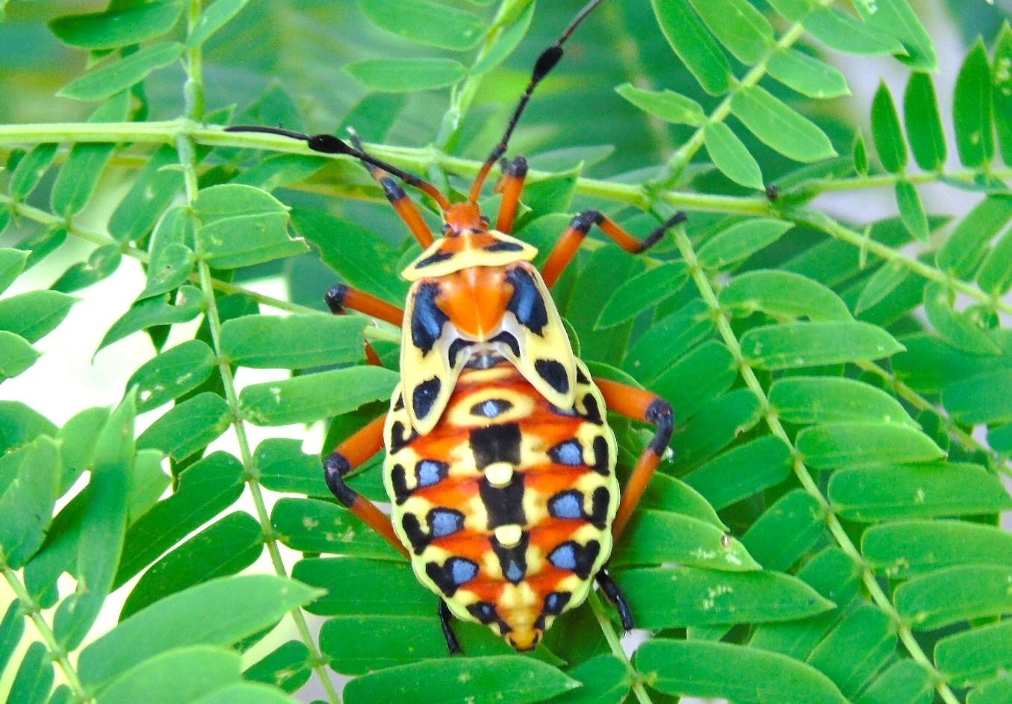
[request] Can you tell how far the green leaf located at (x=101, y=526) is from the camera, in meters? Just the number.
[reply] 0.076
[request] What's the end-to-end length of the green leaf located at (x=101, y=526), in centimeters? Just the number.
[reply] 1.4
